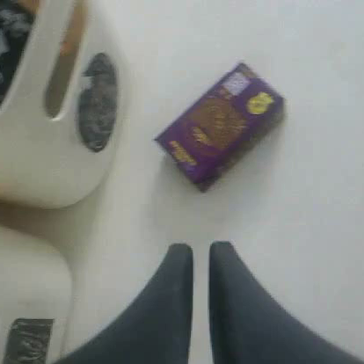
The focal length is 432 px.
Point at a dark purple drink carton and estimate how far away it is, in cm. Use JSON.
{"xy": [219, 126], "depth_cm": 30.3}
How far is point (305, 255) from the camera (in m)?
0.30
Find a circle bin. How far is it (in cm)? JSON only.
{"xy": [33, 167], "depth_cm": 26.9}
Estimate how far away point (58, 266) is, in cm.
33.0
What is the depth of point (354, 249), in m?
0.29
